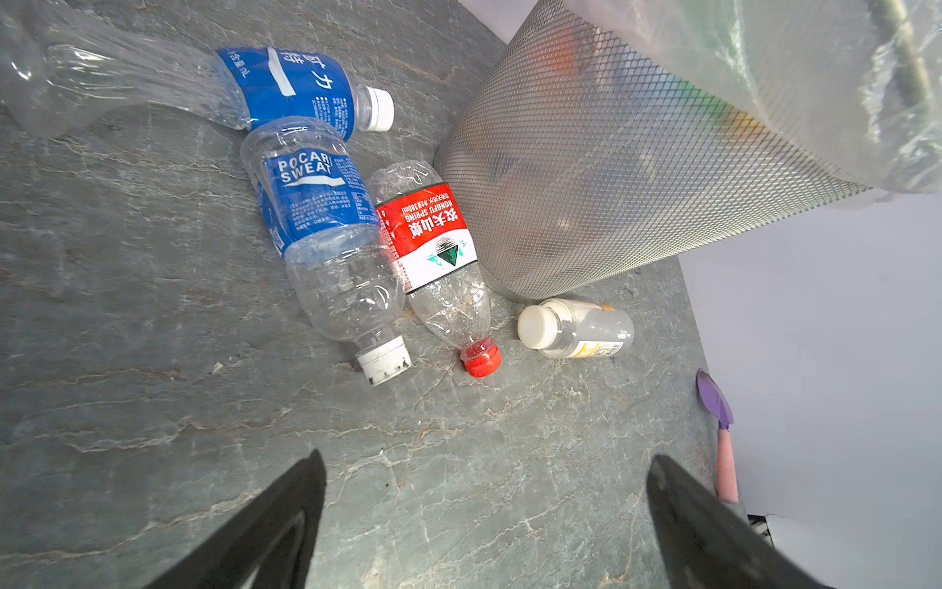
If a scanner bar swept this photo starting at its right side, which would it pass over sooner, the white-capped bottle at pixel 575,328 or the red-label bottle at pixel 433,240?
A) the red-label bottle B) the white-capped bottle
B)

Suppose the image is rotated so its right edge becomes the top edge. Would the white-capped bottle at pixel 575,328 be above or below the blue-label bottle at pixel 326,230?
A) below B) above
B)

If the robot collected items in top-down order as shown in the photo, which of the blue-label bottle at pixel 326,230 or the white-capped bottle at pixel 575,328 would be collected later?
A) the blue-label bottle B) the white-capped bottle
B)

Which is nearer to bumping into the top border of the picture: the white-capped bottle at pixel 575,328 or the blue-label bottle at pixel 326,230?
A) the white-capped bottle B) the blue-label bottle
B)

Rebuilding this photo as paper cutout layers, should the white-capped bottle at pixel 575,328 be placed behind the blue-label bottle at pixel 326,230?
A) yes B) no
A)

